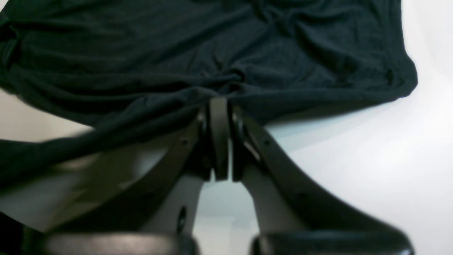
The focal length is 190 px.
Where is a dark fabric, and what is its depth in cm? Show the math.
Position in the image: (117, 63)
Endpoints: (11, 93), (410, 93)
Size in pixels = 410 − 11 = 399 px
True size ≈ 45.2 cm
Distance = focal length × true size / size in pixels = 190 × 45.2 / 399 = 21.5 cm
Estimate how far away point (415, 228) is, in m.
0.17
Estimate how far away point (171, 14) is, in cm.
26.0
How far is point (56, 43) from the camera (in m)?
0.25
